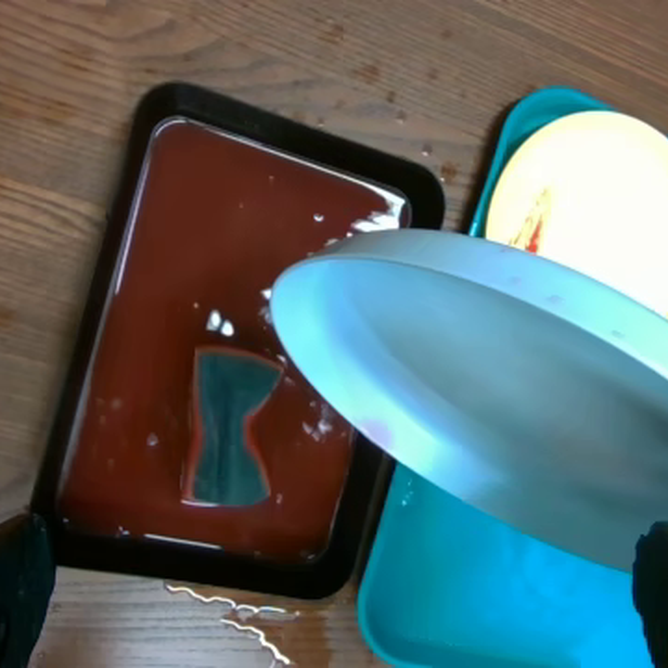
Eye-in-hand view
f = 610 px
Query: The gripper tips — how far from the turquoise tray at column 477, row 596?
1: 203 mm 2: 377 mm
Result: 2
